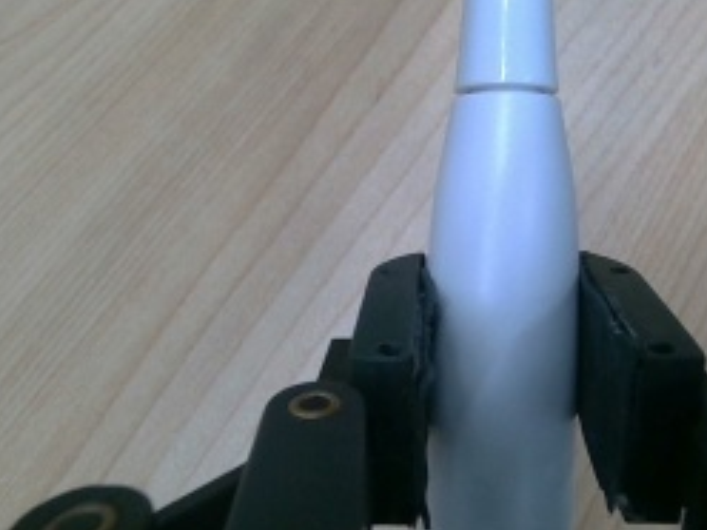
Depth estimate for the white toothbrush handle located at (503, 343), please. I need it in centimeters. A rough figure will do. Around 9 centimeters
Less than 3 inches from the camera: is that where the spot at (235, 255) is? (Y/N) N
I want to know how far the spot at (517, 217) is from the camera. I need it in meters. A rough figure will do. Around 0.09 meters
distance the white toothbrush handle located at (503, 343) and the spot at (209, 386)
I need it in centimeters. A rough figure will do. Around 11 centimeters
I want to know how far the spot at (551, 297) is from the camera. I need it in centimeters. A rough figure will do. Around 9 centimeters
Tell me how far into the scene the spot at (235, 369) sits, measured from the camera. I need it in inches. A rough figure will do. Around 7 inches
